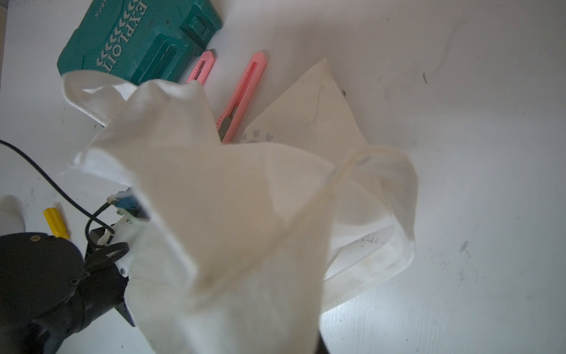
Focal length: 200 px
Between point 228,126 and point 395,280, the one that comes first in depth is point 395,280.
The range from the camera to point 259,94 is 0.307 m.
The camera is separated from point 399,327 by 0.250 m.
The depth at point 462,241 is 0.237 m.
The range from the camera to point 458,183 is 0.241 m.
Seen from the camera, point 437,204 lies at a depth of 0.245 m.
